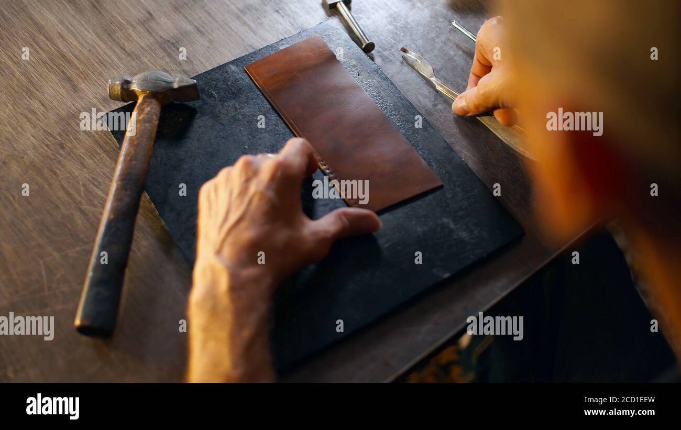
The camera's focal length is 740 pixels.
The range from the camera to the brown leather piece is 80.1 centimeters.
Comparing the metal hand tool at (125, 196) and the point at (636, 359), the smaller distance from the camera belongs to the metal hand tool at (125, 196).
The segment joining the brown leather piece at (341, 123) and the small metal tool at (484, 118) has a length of 16.2 centimeters.
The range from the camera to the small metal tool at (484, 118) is 82.7 centimeters.
